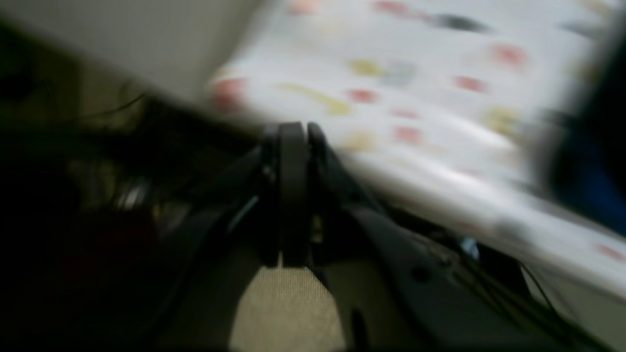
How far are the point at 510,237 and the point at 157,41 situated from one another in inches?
6.83

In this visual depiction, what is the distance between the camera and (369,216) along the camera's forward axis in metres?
0.079

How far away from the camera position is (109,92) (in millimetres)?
901

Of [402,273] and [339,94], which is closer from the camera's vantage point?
[402,273]

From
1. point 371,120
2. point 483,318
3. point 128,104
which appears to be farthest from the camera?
point 128,104

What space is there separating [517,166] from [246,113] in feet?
0.371

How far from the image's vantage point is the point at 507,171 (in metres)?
0.144

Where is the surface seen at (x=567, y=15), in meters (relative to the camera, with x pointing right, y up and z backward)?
(0.106, 0.067, -0.145)

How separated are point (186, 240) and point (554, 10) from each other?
0.170 m

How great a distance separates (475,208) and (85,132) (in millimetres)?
721

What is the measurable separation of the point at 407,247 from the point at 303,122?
0.071 m

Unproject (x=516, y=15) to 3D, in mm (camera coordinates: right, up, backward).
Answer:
(85, 68, -146)

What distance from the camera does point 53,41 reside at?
0.153m

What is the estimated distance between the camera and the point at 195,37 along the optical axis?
15.3 cm

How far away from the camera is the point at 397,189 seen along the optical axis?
0.438ft

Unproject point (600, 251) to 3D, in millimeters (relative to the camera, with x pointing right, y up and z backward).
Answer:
(111, -29, -139)

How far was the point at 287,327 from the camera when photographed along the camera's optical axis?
983mm

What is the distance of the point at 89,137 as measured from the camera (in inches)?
25.05

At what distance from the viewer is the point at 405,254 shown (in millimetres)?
69

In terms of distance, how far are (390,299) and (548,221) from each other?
10.9cm

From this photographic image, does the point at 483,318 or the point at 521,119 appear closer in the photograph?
the point at 483,318

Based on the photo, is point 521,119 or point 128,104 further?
point 128,104

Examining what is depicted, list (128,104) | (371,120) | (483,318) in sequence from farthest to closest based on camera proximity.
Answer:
(128,104) > (371,120) > (483,318)
